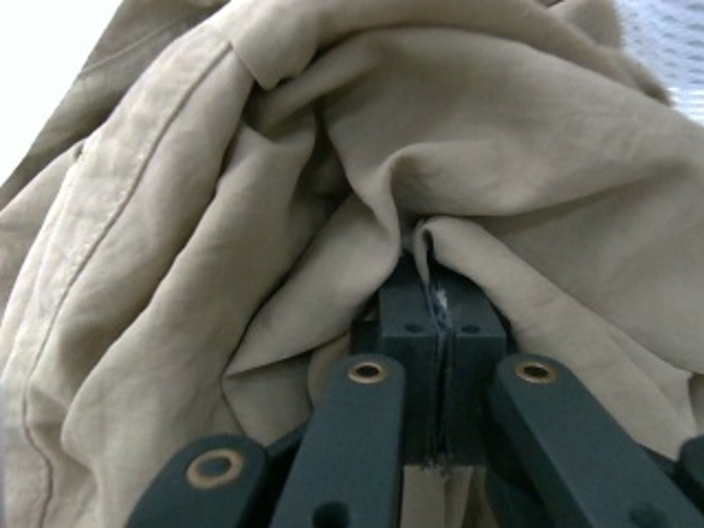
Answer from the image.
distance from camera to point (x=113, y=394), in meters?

0.085 meters or so.

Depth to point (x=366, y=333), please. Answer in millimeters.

It's about 87 millimeters away.

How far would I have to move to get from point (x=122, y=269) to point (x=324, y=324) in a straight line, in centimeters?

3.7 centimeters or so.

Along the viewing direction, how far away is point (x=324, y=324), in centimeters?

Its depth is about 8.8 centimeters.

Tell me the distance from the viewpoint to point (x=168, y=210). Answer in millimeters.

Roughly 85 millimeters from the viewpoint.

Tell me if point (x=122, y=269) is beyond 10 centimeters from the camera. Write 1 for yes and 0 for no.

0

